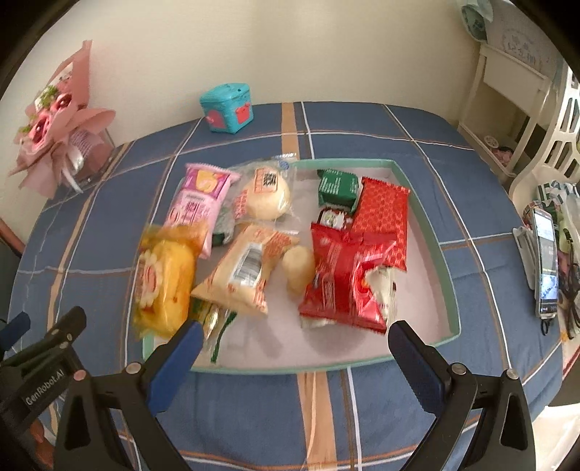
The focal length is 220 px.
**Taking the pink pack as the fixed target, in which direction, right or left, must the red patterned packet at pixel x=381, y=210 travel within the frame?**
left

**quick one: in the image, would the red patterned packet go down or up to get to the shallow teal-rimmed tray at pixel x=256, y=345?**
down

**The shallow teal-rimmed tray at pixel x=256, y=345 stays put; if you carried the red patterned packet there, would you move it right or left across the image?**
left

**Is the 0.04 m finger gap too small to fit the barcode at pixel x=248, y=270? True or false?**
False.

**In terms of the image's left and right, which way does the barcode go to reach the red patterned packet?**
right

**Image-space vertical direction of the barcode relative to the shallow teal-rimmed tray at pixel x=256, y=345: up or down?**
up

**Up or down in the image: which way must the pink pack move to reach the shallow teal-rimmed tray at pixel x=256, y=345?**
down

